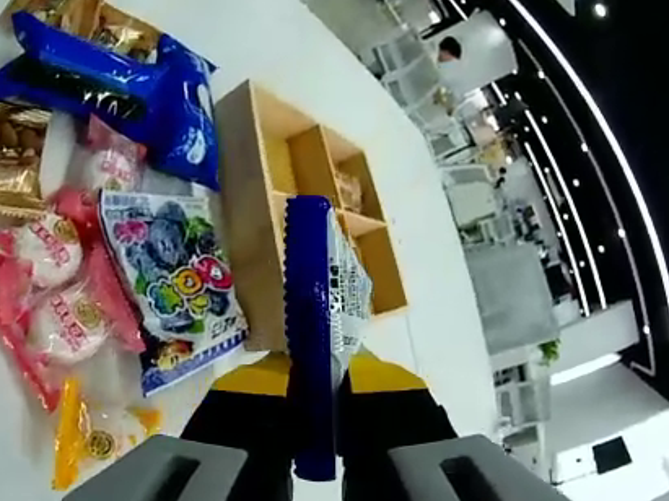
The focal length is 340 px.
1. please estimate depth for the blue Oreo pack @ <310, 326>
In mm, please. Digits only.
98
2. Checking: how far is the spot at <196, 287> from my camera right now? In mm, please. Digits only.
178
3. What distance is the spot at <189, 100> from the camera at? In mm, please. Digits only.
188
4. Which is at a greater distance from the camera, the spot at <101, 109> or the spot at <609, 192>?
spot at <609, 192>
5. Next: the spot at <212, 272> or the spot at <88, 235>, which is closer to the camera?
spot at <88, 235>
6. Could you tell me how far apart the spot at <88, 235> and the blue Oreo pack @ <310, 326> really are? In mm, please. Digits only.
118
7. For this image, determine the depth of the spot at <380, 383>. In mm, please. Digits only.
91
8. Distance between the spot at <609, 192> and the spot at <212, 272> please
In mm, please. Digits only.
5343
